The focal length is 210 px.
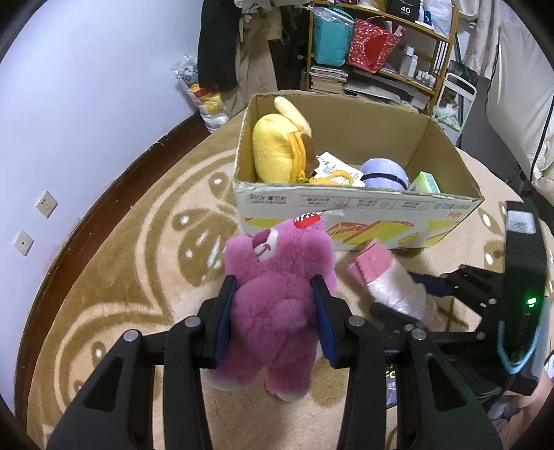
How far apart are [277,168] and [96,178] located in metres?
0.968

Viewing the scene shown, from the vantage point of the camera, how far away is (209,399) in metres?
0.141

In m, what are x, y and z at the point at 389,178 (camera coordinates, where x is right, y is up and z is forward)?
(0.133, 0.055, 0.216)

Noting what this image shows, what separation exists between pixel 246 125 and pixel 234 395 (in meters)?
0.244

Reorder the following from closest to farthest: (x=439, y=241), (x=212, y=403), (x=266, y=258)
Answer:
(x=266, y=258)
(x=212, y=403)
(x=439, y=241)

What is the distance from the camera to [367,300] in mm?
199

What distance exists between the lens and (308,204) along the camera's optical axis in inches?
5.87

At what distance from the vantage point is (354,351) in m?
0.063

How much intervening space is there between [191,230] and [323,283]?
196 mm

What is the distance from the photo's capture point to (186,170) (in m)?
0.316

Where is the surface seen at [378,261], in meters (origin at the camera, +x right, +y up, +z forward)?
(0.094, -0.032, 0.174)

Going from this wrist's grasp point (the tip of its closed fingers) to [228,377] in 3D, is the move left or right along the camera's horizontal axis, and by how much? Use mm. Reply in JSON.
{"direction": "left", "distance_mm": 22}

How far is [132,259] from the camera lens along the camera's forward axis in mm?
227

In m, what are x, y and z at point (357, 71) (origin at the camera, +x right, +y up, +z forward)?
(0.421, 0.781, 0.806)

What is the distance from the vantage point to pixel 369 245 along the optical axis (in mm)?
184

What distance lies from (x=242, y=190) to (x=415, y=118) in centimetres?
24.9

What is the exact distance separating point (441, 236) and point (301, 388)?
0.756ft

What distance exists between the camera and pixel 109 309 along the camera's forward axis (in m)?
0.189

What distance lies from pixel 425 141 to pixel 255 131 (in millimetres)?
233

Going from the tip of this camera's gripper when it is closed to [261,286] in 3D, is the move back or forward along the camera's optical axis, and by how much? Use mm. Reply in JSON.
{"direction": "back", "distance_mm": 31}

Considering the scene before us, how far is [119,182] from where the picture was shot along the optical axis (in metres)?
0.824

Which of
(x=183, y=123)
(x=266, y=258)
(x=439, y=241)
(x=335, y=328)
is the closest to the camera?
(x=335, y=328)

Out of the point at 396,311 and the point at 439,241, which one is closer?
the point at 396,311

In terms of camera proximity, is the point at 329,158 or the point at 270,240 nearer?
the point at 270,240

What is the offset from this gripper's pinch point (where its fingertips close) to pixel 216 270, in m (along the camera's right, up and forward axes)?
(-0.062, -0.013, 0.090)

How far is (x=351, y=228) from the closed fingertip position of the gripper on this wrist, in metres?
0.091

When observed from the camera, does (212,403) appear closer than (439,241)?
Yes
